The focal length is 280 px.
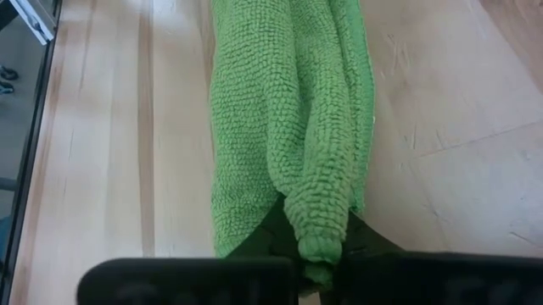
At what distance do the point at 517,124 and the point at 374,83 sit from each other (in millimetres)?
50

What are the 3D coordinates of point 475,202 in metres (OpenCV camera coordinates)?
(0.064, 0.015, 0.086)

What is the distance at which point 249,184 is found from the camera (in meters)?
0.117

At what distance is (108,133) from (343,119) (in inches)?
6.00

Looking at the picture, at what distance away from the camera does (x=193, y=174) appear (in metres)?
0.141

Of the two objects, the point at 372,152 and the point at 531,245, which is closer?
the point at 531,245

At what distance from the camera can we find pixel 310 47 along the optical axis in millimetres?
123

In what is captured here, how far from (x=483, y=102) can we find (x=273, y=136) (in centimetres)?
7.6

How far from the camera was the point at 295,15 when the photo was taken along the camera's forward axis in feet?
0.424

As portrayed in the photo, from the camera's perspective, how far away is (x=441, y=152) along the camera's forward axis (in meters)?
0.097

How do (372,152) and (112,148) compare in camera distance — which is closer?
(372,152)

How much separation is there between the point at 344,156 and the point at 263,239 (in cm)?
4.6

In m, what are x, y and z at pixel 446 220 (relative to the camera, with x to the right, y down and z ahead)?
(0.056, 0.022, 0.088)

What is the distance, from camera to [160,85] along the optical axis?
0.169 meters

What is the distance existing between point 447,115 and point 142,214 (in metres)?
0.149

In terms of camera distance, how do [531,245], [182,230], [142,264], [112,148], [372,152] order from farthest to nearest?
1. [112,148]
2. [182,230]
3. [372,152]
4. [531,245]
5. [142,264]

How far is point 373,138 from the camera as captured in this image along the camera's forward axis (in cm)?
10.9

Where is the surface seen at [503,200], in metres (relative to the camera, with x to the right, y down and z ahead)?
(0.071, 0.014, 0.084)

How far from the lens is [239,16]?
123 millimetres

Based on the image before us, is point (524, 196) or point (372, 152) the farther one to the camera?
point (372, 152)

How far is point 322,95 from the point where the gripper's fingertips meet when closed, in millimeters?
43

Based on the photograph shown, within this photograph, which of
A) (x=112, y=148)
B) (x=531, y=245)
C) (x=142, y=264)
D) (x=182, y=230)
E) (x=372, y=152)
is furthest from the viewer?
(x=112, y=148)

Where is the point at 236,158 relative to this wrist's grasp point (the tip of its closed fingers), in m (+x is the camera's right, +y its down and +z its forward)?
(-0.026, -0.016, 0.010)

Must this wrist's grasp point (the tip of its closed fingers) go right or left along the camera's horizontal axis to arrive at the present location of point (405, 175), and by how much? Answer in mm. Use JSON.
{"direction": "right", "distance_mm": 37}

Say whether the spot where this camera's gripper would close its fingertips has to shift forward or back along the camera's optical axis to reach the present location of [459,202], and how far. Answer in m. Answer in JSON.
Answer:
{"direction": "back", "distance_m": 0.021}

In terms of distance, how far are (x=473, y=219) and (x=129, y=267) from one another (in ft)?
0.313

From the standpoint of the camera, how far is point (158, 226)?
140 mm
